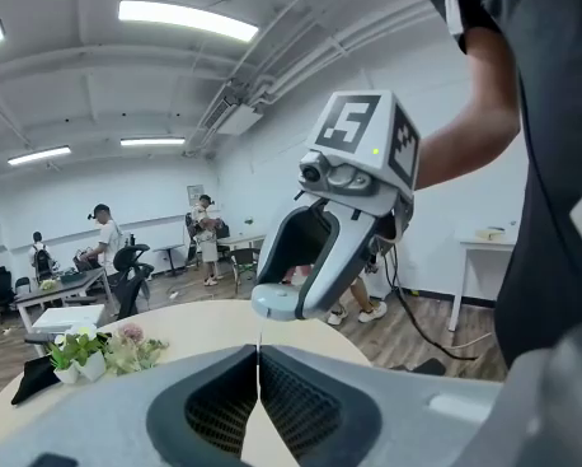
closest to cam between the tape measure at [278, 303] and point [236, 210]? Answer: tape measure at [278, 303]
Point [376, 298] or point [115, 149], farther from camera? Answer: point [115, 149]
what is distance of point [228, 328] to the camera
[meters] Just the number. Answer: 0.52
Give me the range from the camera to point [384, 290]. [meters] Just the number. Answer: 2.20
